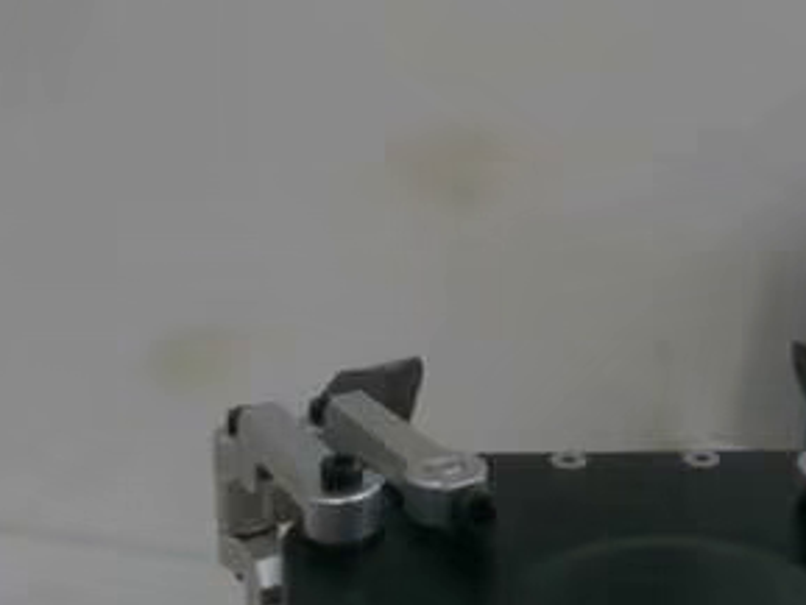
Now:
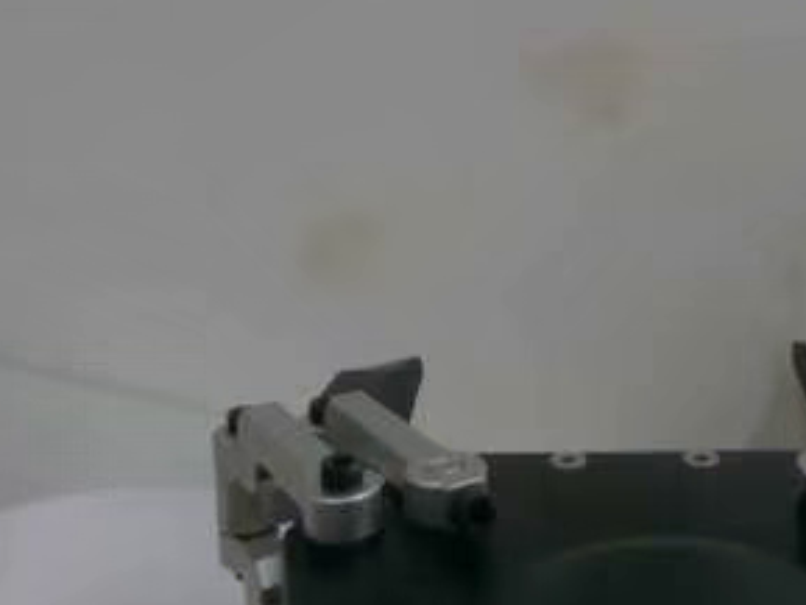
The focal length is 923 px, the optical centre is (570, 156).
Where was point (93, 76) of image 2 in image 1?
out of view
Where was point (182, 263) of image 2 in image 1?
[23, 382]
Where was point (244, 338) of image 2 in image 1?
[92, 456]
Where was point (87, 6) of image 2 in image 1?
out of view
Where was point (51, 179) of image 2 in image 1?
out of view
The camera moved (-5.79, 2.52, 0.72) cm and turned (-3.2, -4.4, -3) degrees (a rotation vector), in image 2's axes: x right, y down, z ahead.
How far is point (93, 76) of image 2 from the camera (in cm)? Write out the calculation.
Same point in image 1: out of view, so can't triangulate
Depth ≈ 65.8 cm
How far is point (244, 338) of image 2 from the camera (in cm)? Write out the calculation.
Same point in image 1: (92, 456)
Lens distortion: small
Without the rotation = (92, 456) rotated by (3.2, 4.4, 3) degrees = (172, 368)
Shift in x = 172 − 244 = -72 px
Pixels from centre = 172 − 570 = -398 px
Depth = (focal length × move right − pixels from centre × move ahead) / shift = (923 × (-5.79) − (-398) × 0.72) / (-72) = (-5344.17 − (-286.56)) / (-72) = -5057.61 / (-72) = 70.2 cm
